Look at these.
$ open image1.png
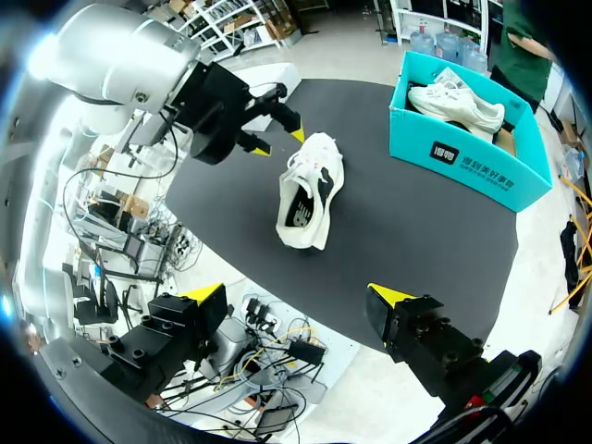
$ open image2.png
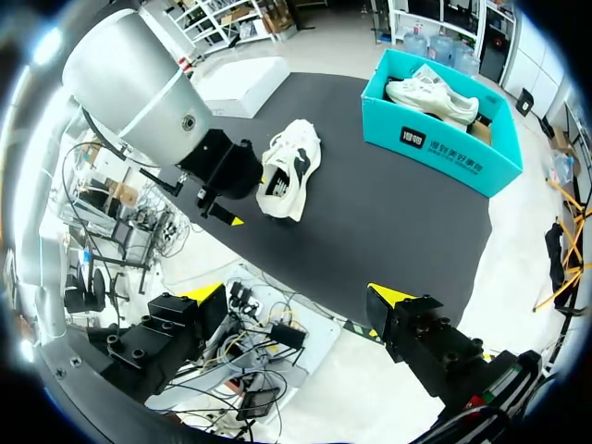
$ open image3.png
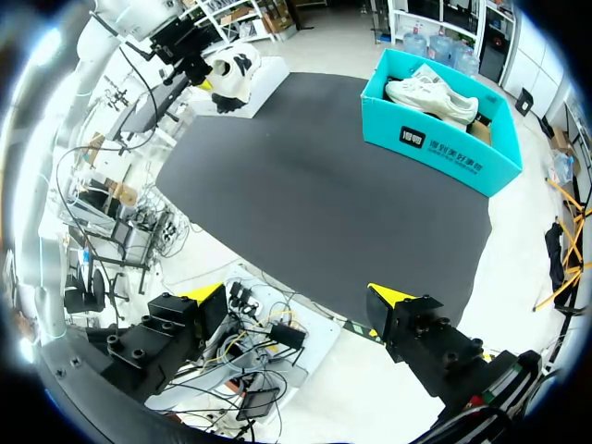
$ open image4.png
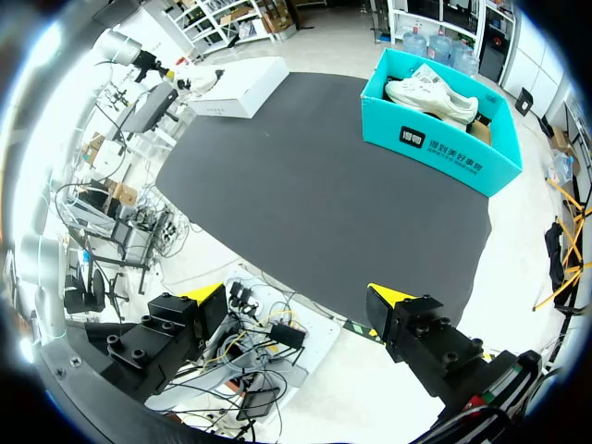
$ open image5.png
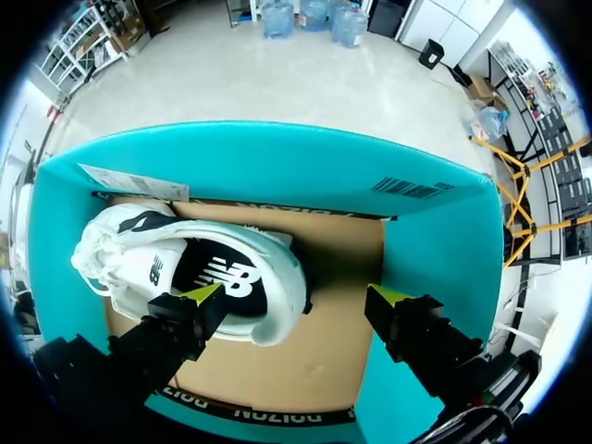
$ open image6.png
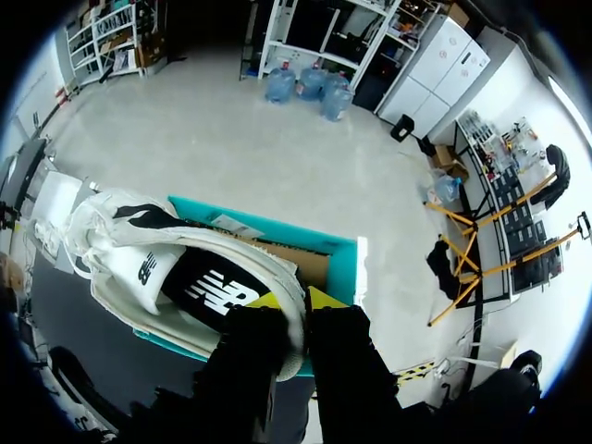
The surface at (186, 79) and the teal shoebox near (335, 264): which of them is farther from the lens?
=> the surface at (186, 79)
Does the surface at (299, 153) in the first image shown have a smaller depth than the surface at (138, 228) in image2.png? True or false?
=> true
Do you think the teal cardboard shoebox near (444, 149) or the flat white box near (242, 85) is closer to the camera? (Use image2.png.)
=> the teal cardboard shoebox
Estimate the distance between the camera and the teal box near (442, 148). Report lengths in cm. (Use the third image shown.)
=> 32.1 centimeters
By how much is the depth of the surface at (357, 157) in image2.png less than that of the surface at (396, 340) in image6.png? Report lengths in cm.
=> 75.2 centimeters
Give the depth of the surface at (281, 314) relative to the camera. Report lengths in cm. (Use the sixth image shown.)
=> 9.2 centimeters
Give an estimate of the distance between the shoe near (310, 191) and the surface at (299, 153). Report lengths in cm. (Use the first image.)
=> 12.8 centimeters
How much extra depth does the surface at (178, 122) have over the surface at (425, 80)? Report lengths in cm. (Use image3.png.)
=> 197.6 centimeters
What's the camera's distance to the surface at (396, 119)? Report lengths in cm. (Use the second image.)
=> 33.8 centimeters
